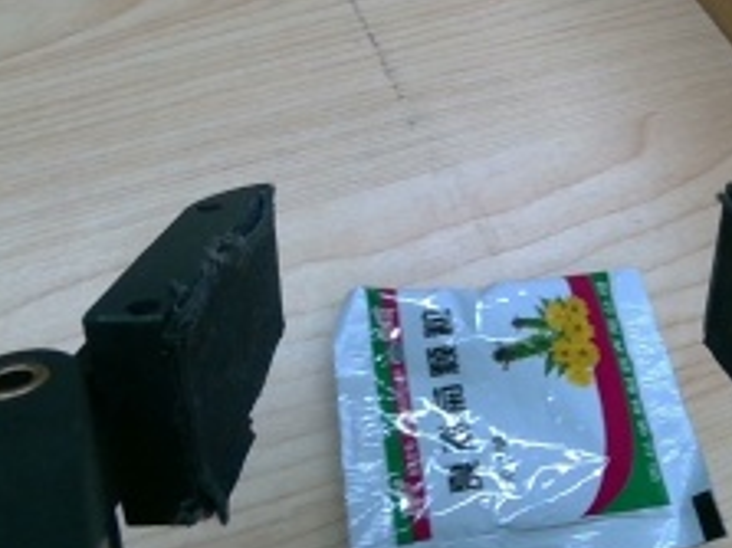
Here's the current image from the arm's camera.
Input: Please report the distance between the lens and the foil tea sachet located at x=516, y=428. Round it.
Output: Somewhere near 16 centimetres.
Input: Please report the distance between the lens and the desk located at x=83, y=57. Round it.
Output: Somewhere near 22 centimetres.
Input: Please report the distance between the lens and point x=155, y=543. Round it.
Output: Somewhere near 16 centimetres.
Input: Please report the distance between the lens and point x=329, y=365. Round it.
Output: Somewhere near 17 centimetres.
Input: Please report the distance between the lens and point x=162, y=490. Round it.
Output: Somewhere near 8 centimetres.
Input: Please report the distance between the lens and point x=356, y=142. Round it.
Output: Somewhere near 20 centimetres.
Input: Which is nearer to us in this shot, point x=497, y=303 or point x=244, y=237?
Output: point x=244, y=237
Input: Are the camera and point x=146, y=21 more than 10 centimetres apart? Write 1 for yes and 0 for no.
Output: 1
